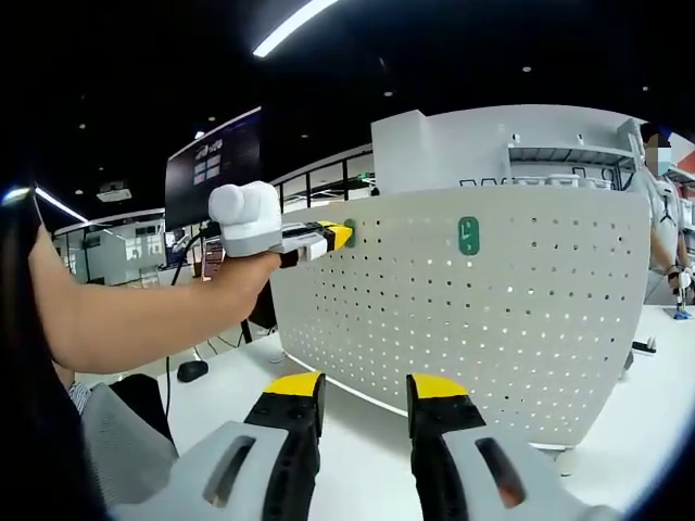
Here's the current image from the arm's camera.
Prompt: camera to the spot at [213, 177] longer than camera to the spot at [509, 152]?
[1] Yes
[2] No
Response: [2] No

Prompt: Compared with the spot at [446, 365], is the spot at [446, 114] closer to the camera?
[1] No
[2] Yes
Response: [1] No

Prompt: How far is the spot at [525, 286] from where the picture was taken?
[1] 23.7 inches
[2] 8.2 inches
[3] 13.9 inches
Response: [2] 8.2 inches

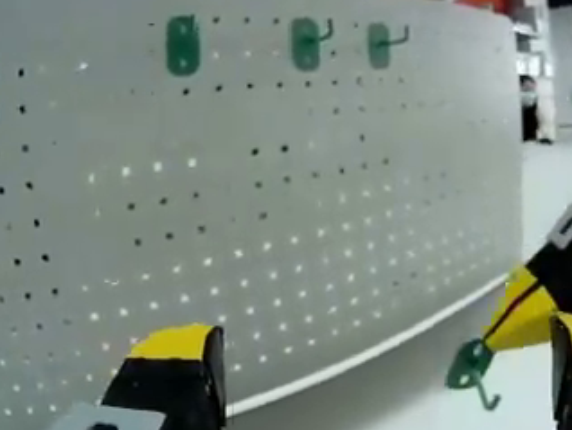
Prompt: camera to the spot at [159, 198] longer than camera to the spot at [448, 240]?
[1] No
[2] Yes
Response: [1] No

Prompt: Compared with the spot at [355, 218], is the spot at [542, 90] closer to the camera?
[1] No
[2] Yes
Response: [1] No

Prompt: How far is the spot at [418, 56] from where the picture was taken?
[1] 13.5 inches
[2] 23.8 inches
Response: [1] 13.5 inches

